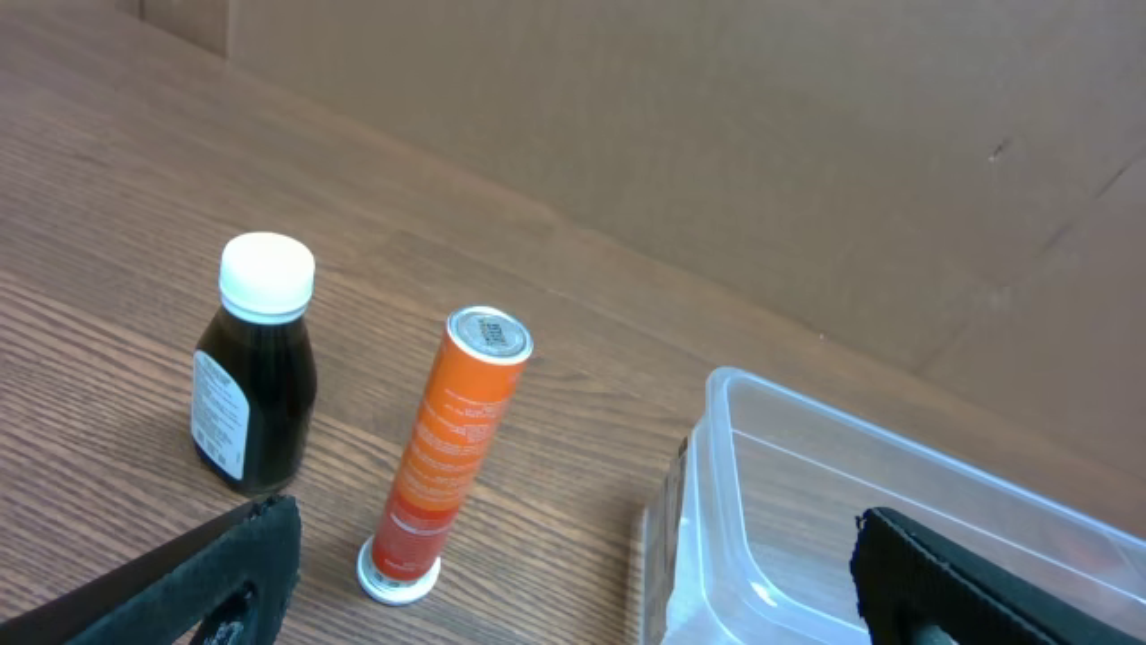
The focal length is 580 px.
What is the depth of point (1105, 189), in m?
0.510
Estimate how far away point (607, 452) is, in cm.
36.1
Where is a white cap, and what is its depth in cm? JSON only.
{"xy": [269, 260], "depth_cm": 20.5}
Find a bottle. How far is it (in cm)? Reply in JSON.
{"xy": [256, 378], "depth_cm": 21.5}
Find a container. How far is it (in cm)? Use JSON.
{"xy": [785, 464], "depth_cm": 29.4}
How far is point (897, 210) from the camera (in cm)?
55.2
